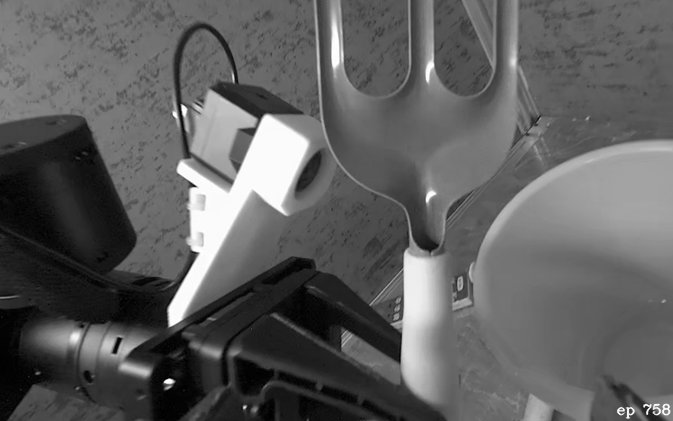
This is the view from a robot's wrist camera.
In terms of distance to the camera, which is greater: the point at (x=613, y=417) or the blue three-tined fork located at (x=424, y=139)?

blue three-tined fork located at (x=424, y=139)

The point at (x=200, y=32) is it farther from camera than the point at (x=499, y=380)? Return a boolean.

true

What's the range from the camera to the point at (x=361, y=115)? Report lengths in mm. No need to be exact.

133

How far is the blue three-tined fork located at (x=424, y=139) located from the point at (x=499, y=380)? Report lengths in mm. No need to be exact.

388

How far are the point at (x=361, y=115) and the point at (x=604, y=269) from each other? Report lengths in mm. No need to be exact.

343

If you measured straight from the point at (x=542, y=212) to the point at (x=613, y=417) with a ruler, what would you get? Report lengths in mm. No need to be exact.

281

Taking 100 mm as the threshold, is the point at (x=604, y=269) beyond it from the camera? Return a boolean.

true

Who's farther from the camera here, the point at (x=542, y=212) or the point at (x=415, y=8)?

point at (x=542, y=212)

